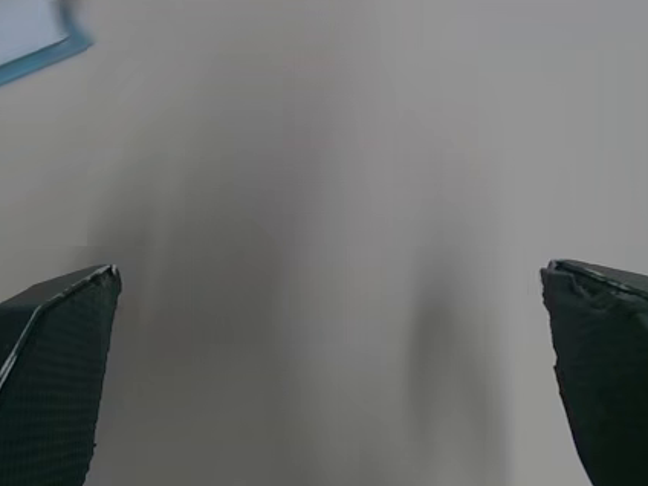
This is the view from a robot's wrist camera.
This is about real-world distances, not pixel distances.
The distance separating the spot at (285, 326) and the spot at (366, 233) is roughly 1.4 in.
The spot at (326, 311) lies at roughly 5.6 in from the camera.
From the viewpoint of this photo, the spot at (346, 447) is 5.1 in away.
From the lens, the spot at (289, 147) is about 6.6 in away.
